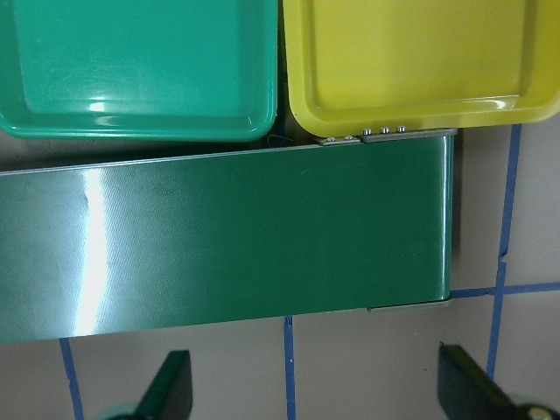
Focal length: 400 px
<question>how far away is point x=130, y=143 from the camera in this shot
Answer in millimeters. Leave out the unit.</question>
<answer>389</answer>
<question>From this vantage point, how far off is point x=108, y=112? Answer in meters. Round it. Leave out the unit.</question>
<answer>0.38</answer>
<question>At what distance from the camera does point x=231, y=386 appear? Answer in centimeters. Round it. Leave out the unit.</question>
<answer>46</answer>
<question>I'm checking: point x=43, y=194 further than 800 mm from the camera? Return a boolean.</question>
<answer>False</answer>
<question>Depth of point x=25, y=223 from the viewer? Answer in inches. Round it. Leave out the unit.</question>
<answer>13</answer>
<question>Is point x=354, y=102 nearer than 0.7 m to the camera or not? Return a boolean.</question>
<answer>True</answer>
